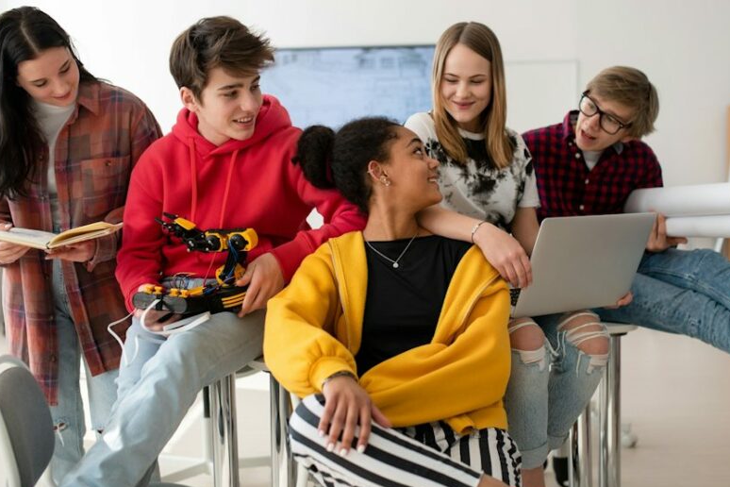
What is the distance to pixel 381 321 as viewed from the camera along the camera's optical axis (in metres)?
1.62

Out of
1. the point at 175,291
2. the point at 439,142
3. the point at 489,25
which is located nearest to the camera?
the point at 175,291

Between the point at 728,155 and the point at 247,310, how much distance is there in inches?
177

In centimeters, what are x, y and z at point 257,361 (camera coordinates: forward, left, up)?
(173, 23, -26)

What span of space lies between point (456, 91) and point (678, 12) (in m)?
3.94

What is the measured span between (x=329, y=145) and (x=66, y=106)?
2.26ft

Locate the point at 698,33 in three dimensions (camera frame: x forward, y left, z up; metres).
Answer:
(5.18, -2.24, 1.41)

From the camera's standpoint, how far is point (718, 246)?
4612 millimetres

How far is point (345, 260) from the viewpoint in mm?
1682

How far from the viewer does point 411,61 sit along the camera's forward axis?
5.31 m

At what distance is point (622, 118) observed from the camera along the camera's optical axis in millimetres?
2196

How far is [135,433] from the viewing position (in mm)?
1460

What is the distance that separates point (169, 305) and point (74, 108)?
688 millimetres

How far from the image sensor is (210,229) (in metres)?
1.74

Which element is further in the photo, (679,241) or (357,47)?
(357,47)

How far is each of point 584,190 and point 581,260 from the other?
65 centimetres

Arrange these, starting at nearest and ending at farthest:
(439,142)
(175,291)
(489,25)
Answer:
(175,291)
(439,142)
(489,25)

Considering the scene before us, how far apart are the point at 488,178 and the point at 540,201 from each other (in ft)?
1.24

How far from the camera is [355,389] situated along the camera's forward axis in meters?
1.39

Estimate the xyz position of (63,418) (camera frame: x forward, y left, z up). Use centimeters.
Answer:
(209, 78, -46)

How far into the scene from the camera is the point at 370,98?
5.35 metres

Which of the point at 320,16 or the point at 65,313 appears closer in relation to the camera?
the point at 65,313

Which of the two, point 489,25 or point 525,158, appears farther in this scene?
point 489,25
